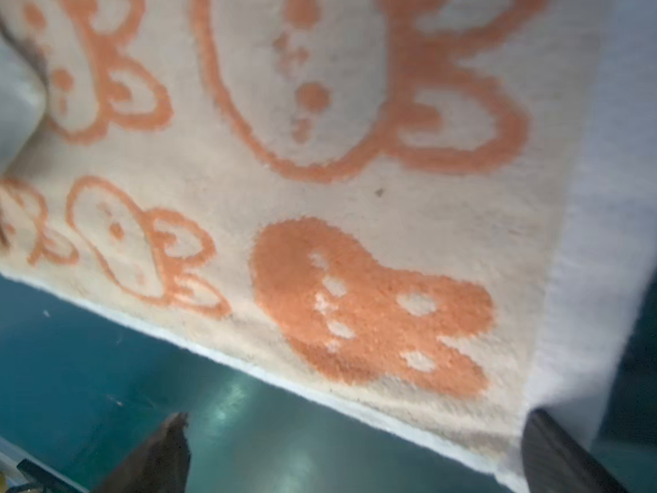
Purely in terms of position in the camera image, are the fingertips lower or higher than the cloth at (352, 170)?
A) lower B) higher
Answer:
A
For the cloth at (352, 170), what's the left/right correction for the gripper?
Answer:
Right by 0.1 in
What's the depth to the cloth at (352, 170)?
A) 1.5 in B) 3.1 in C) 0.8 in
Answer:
B
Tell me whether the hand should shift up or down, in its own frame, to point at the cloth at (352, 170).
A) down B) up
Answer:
B
